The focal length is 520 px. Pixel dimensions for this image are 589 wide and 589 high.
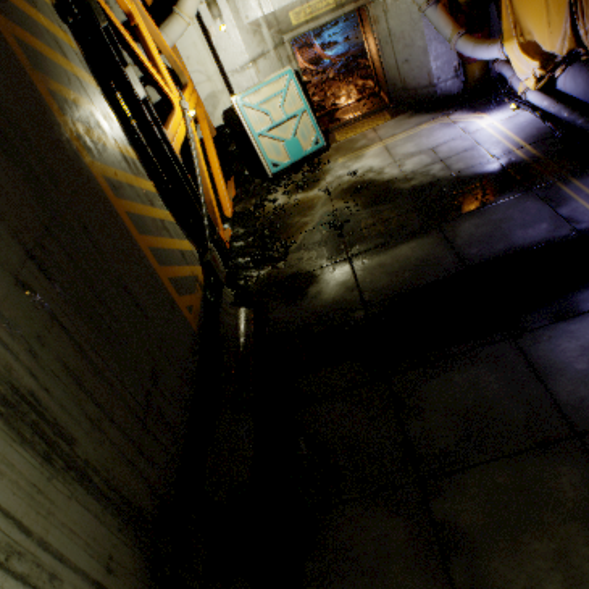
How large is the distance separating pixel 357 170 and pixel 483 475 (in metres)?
7.91

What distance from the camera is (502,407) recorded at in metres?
5.24

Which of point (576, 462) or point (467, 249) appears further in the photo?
point (467, 249)

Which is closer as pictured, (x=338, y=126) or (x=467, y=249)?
(x=467, y=249)

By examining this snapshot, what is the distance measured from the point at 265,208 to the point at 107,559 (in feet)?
29.6

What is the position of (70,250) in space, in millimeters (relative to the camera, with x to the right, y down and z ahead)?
(-1965, -369, 4544)

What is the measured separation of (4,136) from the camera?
424cm

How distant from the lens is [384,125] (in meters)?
13.0

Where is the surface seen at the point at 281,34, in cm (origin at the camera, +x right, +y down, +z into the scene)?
(-31, -603, 1251)

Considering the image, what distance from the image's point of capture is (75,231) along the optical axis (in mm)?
4749

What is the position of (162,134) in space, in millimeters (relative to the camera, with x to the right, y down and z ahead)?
(-2179, -2599, 8674)

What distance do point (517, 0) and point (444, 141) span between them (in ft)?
9.17

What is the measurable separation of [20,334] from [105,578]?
177 cm

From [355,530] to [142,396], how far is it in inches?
93.6

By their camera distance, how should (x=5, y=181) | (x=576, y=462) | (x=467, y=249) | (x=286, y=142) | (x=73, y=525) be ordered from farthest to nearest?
1. (x=286, y=142)
2. (x=467, y=249)
3. (x=576, y=462)
4. (x=5, y=181)
5. (x=73, y=525)

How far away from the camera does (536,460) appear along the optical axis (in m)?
4.65

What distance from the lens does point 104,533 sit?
3.57 m

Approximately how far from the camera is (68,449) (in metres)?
3.55

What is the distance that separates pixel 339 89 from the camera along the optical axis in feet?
53.6

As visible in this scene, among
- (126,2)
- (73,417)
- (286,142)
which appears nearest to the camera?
(73,417)

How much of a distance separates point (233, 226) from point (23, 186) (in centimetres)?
688

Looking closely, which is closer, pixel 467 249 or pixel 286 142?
pixel 467 249

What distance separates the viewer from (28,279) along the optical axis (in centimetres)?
384
